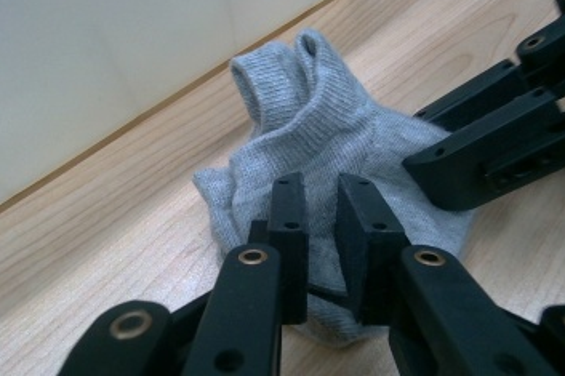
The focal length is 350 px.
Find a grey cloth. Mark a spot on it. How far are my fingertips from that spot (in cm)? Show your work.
Where the fingertips would meet: at (318, 204), depth ≈ 11.2 cm
Grey cloth: at (325, 133), depth ≈ 9.4 cm
Forward = object depth - fingertip depth = 9.4 - 11.2 = -1.8 cm
Right of the fingertips ≈ 0.0 cm
Down from the fingertips ≈ -2.0 cm
Total distance = sqrt(forward^2 + right^2 + down^2) = sqrt((-1.8)^2 + 0.0^2 + (-2.0)^2) = 2.7 cm
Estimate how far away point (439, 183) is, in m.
0.094
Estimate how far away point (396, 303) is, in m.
0.068
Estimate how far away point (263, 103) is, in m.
0.098
